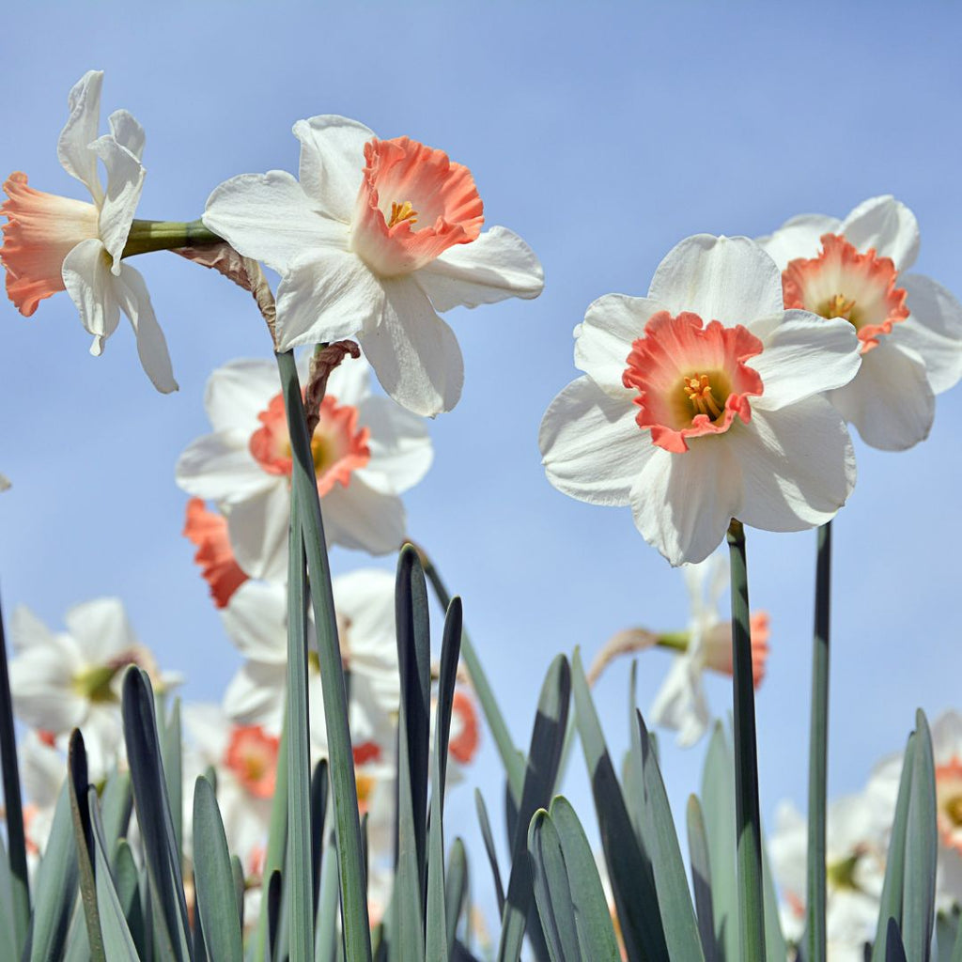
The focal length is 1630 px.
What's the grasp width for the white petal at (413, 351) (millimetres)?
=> 25
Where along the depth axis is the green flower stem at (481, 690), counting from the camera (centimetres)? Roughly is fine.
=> 60
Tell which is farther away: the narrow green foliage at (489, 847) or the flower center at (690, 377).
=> narrow green foliage
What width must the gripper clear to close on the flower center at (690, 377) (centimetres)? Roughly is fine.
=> 4
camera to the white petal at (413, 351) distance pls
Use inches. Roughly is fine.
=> 18
